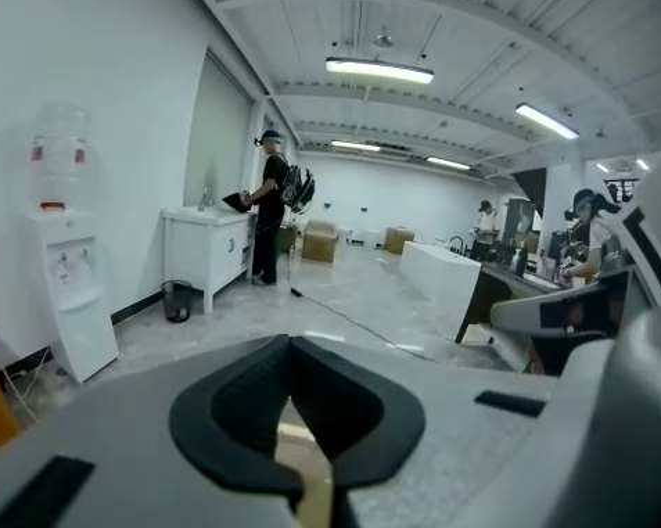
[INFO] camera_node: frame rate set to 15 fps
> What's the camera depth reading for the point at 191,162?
Approx. 5 feet.
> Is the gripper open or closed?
It looks open.
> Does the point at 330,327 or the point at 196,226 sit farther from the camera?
The point at 330,327.
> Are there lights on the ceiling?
Yes, there are several lit lights on the ceiling.
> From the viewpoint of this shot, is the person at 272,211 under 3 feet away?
No.
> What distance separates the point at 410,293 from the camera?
Approx. 10 feet.
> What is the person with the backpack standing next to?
The person with the backpack is standing next to a white sink cabinet.
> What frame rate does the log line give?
15 fps
